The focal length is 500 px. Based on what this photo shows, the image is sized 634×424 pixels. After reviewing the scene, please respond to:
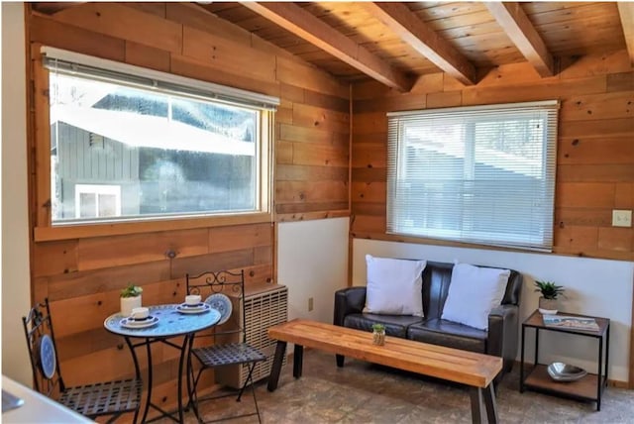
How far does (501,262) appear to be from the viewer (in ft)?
13.5

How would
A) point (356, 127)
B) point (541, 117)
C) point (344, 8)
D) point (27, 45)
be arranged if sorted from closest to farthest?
point (27, 45) < point (344, 8) < point (541, 117) < point (356, 127)

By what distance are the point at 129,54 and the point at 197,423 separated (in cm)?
221

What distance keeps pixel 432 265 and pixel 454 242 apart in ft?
0.99

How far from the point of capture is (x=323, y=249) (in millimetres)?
4551

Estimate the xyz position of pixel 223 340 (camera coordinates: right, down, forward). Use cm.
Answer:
(-64, 88, 345)

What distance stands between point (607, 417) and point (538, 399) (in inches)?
16.1

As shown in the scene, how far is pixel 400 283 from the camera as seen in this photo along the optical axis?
13.4ft

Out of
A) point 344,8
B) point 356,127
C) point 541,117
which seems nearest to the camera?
point 344,8

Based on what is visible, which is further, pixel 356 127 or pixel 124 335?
pixel 356 127

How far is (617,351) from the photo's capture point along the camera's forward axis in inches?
145

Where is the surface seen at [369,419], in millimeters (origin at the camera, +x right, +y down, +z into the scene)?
(322, 1284, 3117)

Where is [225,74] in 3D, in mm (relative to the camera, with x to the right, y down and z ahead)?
(-637, -954, 3504)

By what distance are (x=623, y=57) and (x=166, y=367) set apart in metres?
3.78

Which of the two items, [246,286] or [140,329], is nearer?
[140,329]

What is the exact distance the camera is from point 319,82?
175 inches

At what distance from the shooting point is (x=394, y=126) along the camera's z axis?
15.1ft

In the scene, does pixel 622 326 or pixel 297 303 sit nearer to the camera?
pixel 622 326

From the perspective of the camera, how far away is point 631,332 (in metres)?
3.62

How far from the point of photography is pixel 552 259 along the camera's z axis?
3896 millimetres

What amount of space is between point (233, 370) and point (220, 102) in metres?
1.83

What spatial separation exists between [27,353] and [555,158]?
369 cm

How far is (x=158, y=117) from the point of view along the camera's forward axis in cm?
321
